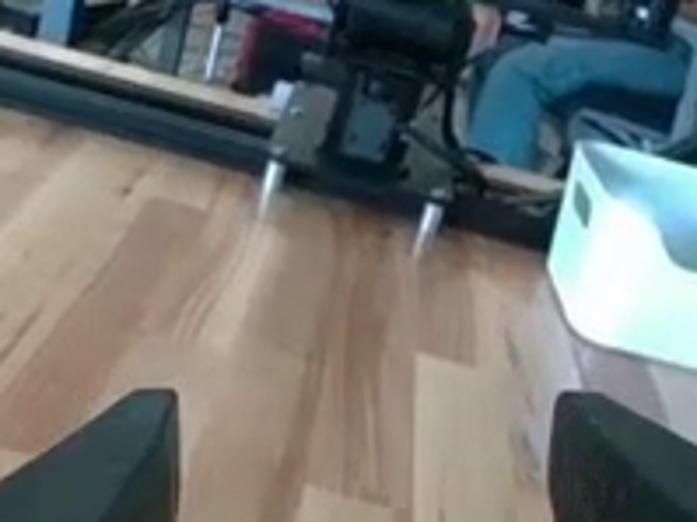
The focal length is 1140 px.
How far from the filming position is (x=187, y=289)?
0.58 meters

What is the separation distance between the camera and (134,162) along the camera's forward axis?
729mm

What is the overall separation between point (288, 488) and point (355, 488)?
0.094 ft

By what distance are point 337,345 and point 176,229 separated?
13.5 cm

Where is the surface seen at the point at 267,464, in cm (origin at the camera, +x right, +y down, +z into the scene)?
(-3.3, 8.0, 45.0)

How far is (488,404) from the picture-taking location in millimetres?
545

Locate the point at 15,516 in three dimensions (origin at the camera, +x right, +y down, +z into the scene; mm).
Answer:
(-23, 17, 76)

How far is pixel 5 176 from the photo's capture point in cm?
64.7

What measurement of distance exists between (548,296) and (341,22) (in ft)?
0.73

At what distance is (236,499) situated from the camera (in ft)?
1.39

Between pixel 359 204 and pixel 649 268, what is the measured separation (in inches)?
8.25

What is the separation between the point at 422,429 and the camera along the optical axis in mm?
507

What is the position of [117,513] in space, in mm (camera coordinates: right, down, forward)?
(-16, 17, 78)

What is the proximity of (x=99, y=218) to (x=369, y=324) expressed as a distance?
0.537ft

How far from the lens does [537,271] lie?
734mm

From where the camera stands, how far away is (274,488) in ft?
1.43

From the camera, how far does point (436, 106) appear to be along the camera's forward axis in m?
0.76
